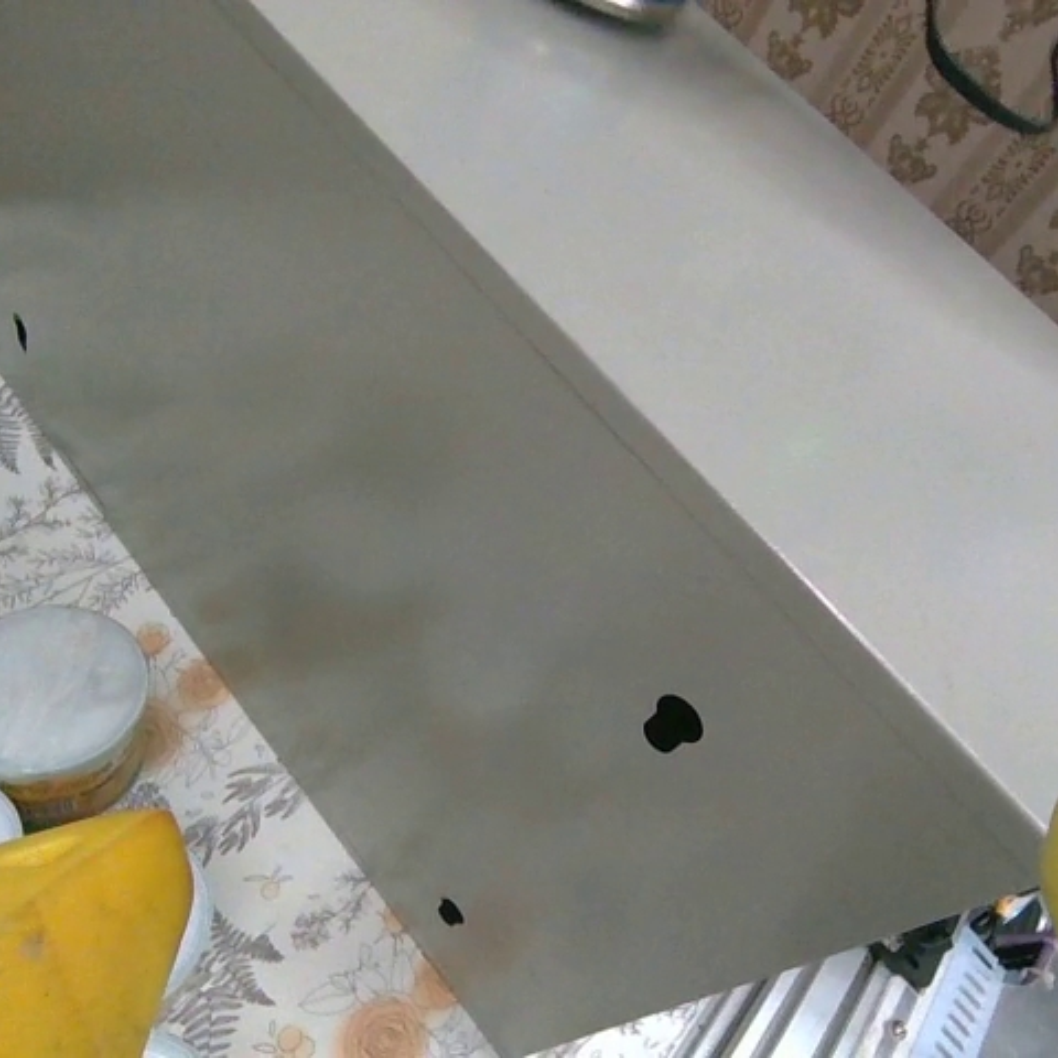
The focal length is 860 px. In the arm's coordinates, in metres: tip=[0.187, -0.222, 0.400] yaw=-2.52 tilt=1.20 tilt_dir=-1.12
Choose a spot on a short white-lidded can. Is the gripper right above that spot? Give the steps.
Short white-lidded can: pixel (45, 688)
Where the gripper would land: (513, 931)
Offset right in the picture ≈ -0.129 m
Offset up in the picture ≈ 0.146 m
Picture right, in the arm's axes = (cos(yaw), sin(yaw)) = (cos(-2.52), sin(-2.52)) = (-0.813, -0.582)
Picture up, in the arm's axes = (-sin(yaw), cos(yaw)) = (0.582, -0.813)
Move = offset right × picture right + offset up × picture up = -0.129 × (-0.813, -0.582) + 0.146 × (0.582, -0.813) = (0.190, -0.044) m
New position = tip + move = (0.187, -0.222) + (0.190, -0.044) = (0.377, -0.266) m
Length of the move = √(0.190² + (-0.044)²) = 0.195 m
Lined up (within 0.02 m)? 0.195 ≥ 0.02, so no
